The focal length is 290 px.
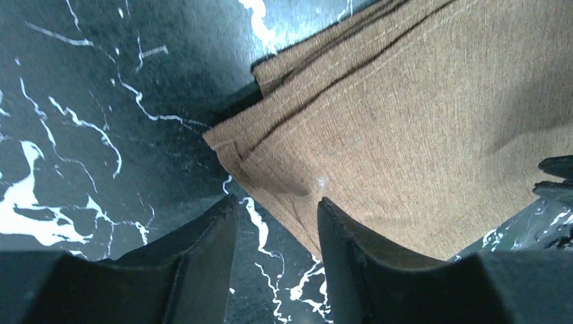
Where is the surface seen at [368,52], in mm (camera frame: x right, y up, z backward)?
(40, 52, -134)

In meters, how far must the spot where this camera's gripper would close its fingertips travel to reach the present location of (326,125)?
0.046

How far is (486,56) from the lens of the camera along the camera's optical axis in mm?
166

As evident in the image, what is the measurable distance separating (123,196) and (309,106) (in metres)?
0.097

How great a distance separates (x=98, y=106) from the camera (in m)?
0.110

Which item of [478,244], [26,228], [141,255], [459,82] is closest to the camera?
[141,255]

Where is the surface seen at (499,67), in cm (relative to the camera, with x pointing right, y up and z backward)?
(13.3, 5.9, -17.6)

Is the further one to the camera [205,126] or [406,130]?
[406,130]

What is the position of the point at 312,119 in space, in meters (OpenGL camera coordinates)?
(0.015, 0.022, -0.143)

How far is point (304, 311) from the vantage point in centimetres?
27.9

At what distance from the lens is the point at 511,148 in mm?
229

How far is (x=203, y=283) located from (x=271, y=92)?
0.081m

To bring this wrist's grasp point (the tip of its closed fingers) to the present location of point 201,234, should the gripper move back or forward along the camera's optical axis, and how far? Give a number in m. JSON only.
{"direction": "back", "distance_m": 0.059}

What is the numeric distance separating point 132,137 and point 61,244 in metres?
0.069

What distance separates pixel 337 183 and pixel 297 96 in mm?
70

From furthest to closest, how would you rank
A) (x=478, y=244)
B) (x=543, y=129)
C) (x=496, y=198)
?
(x=478, y=244) → (x=496, y=198) → (x=543, y=129)

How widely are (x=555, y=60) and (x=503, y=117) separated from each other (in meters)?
0.044

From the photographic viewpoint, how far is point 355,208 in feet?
0.660

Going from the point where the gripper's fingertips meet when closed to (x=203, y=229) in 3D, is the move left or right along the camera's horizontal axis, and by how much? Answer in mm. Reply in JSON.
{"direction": "left", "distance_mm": 23}

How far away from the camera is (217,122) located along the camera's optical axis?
0.131 meters

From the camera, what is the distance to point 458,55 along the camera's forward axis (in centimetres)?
15.9

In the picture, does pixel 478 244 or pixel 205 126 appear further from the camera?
pixel 478 244

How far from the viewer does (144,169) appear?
13.2 centimetres

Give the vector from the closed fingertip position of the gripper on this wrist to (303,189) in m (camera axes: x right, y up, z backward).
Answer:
(0.015, 0.003, -0.021)

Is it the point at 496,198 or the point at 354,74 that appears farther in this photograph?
the point at 496,198

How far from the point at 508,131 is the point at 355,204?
132mm

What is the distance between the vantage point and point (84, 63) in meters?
0.100
